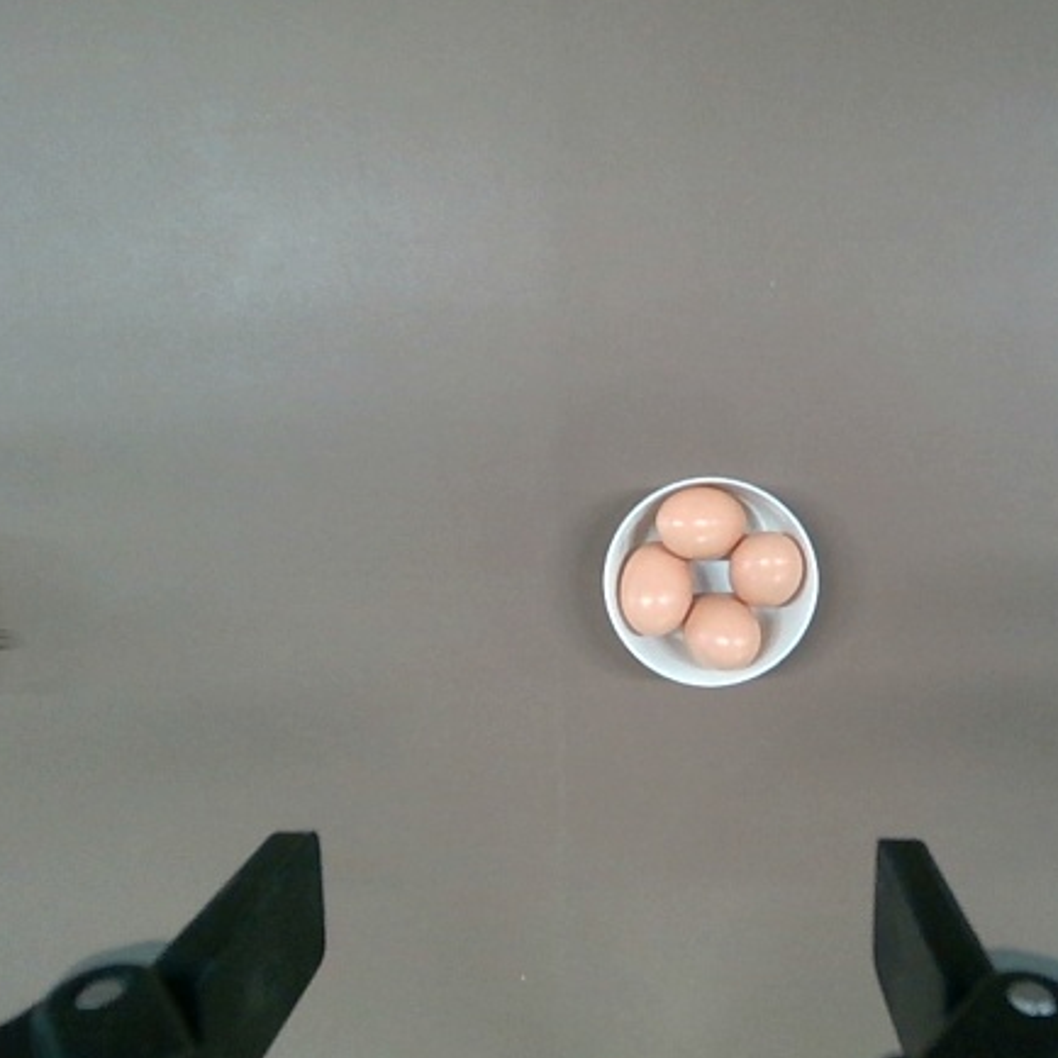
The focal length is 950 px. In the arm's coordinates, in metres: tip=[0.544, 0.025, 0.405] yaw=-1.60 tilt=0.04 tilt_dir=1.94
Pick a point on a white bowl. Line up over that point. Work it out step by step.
White bowl: at (786, 622)
Spot straight below the gripper: (668, 537)
Gap right in the image: about 0.067 m
Gap up in the image: about -0.052 m
Image right, in the arm's axes = (cos(yaw), sin(yaw)) = (cos(-1.60), sin(-1.60)) = (-0.029, -1.000)
Image up, in the arm's axes = (-sin(yaw), cos(yaw)) = (1.000, -0.029)
Move = gap right * image right + gap up * image up = 0.067 * (-0.029, -1.000) + (-0.052) * (1.000, -0.029) = (-0.054, -0.065) m
New position = tip + move = (0.544, 0.025) + (-0.054, -0.065) = (0.490, -0.040) m
Distance to move = sqrt((-0.054)^2 + (-0.065)^2) = 0.085 m
Already lined up (within 0.02 m)? 0.085 >= 0.02, so no
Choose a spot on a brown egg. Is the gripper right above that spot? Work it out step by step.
Brown egg: at (698, 518)
Spot straight below the gripper: (668, 537)
Gap right in the image: about 0.017 m
Gap up in the image: about 0.010 m
Image right, in the arm's axes = (cos(yaw), sin(yaw)) = (cos(-1.60), sin(-1.60)) = (-0.029, -1.000)
Image up, in the arm's axes = (-sin(yaw), cos(yaw)) = (1.000, -0.029)
Move = gap right * image right + gap up * image up = 0.017 * (-0.029, -1.000) + 0.010 * (1.000, -0.029) = (0.010, -0.017) m
New position = tip + move = (0.544, 0.025) + (0.010, -0.017) = (0.554, 0.008) m
Distance to move = sqrt(0.010^2 + (-0.017)^2) = 0.01972 m
Lined up (within 0.02 m)? 0.01972 < 0.02, so yes
